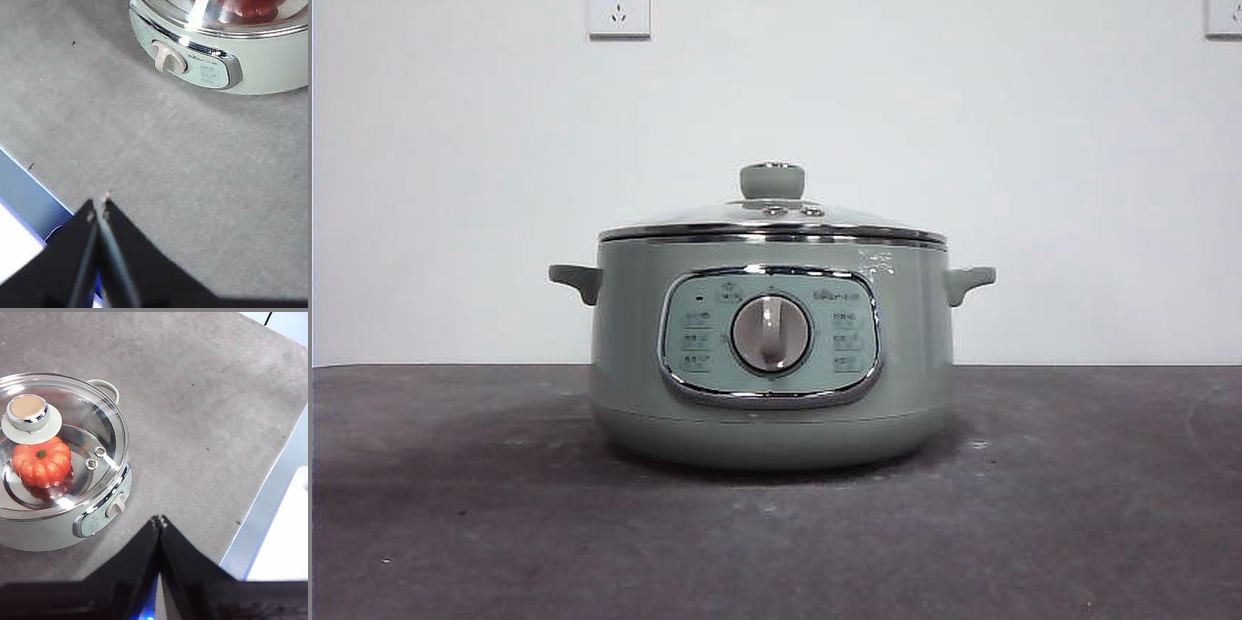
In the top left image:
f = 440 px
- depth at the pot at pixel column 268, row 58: 14.4 inches
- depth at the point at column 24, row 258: 18.2 inches
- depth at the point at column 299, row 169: 17.4 inches
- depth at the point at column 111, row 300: 4.1 inches
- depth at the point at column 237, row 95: 18.5 inches
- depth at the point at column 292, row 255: 16.7 inches
